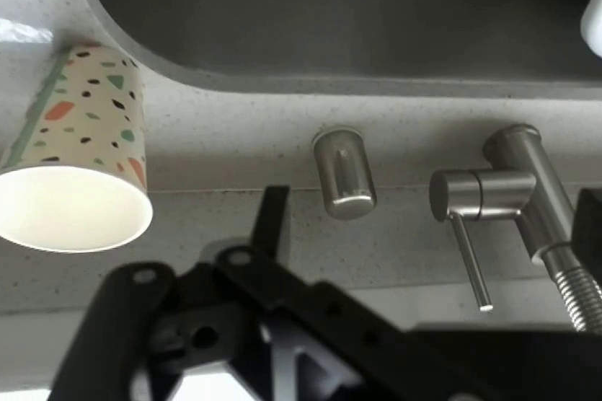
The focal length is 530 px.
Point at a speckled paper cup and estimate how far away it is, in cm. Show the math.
Pixel: (61, 201)
Edge pixels: (38, 248), (139, 80)
Apparent span = √((139 - 38)² + (248 - 80)²) = 196 px
Actual span ≈ 12.0 cm
Depth = focal length · actual span / apparent span = 530 · 12.0 / 196 = 32.4 cm
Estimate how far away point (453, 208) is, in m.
0.430
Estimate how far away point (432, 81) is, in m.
0.445
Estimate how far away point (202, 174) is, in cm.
46.3
